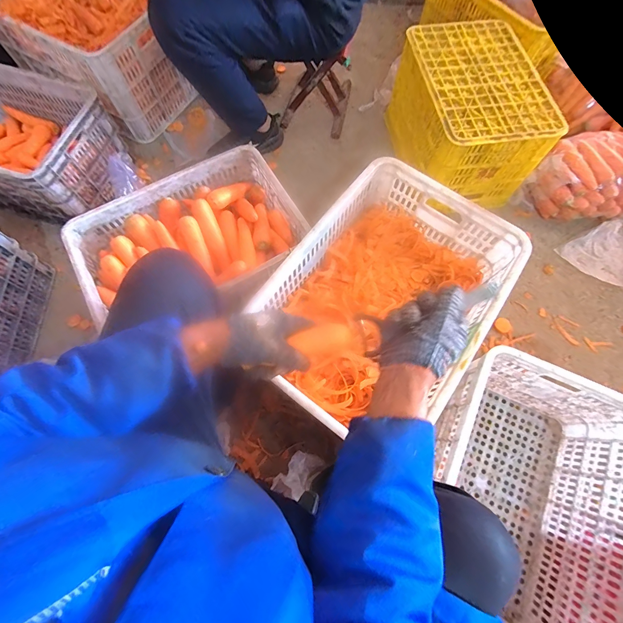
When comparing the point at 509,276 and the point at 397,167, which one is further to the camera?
the point at 397,167

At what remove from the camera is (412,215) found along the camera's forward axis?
2.938ft

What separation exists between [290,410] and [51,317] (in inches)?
31.07

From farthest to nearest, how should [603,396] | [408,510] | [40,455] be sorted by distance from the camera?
[603,396] > [408,510] > [40,455]

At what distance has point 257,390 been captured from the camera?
2.882 feet

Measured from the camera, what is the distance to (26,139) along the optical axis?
1089 millimetres

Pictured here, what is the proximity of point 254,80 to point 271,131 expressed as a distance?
14.00 inches

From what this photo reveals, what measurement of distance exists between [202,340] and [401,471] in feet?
0.87

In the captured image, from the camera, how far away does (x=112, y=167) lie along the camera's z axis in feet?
3.11

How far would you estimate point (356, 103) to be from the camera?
135.5 cm

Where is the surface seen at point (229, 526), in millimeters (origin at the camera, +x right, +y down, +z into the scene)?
(-68, 178, 262)

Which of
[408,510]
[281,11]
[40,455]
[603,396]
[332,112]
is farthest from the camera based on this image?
[332,112]

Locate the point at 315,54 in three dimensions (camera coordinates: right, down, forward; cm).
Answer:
(1.3, -79.6, 97.6)

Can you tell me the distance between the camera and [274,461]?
84.9cm

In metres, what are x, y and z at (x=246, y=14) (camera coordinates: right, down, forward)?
(-0.160, -0.734, 0.778)

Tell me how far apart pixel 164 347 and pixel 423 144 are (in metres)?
1.06

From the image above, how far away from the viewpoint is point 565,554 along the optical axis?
0.70 m

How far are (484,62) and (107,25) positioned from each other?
1.29m

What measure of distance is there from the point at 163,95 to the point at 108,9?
12.56 inches

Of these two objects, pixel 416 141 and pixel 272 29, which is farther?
pixel 416 141

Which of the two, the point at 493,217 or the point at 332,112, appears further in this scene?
the point at 332,112

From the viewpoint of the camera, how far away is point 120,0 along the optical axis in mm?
1099

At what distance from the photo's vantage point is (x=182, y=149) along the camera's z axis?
1238 mm
